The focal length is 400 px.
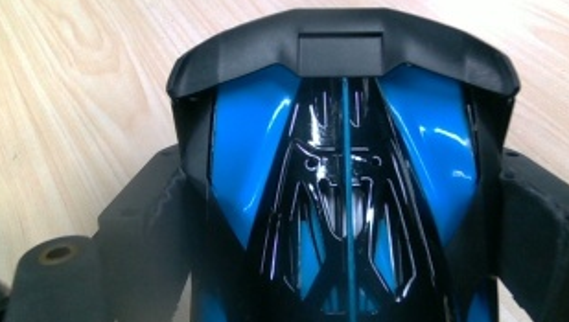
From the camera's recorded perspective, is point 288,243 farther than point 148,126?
No

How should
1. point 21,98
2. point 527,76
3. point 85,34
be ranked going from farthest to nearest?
point 85,34 → point 21,98 → point 527,76

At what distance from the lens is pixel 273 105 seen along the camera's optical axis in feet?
0.25

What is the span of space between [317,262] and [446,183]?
2.8 centimetres

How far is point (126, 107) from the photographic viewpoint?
0.859 ft

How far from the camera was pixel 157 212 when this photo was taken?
0.215ft

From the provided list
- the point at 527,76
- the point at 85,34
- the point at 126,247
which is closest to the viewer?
the point at 126,247

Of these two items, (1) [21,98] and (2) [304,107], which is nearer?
(2) [304,107]

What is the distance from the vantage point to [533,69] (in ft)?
0.77

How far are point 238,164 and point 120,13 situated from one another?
285 mm

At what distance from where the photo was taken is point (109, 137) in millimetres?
252

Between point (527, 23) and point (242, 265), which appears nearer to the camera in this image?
point (242, 265)

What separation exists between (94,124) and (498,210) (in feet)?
0.81

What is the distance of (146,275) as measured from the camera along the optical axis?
6.4 cm

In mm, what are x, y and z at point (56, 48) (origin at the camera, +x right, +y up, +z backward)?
(-170, 84, -299)

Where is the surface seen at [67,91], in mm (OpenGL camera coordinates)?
(-149, 48, -276)

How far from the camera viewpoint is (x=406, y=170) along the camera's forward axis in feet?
0.24

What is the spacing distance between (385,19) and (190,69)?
0.130 feet

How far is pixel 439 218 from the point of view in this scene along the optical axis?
2.85 inches

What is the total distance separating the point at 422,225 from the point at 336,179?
0.059 feet

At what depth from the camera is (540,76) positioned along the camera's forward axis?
0.23 meters

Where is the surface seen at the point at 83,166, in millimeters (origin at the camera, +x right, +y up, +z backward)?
(-121, -3, -244)

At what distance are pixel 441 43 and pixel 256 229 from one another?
0.05m
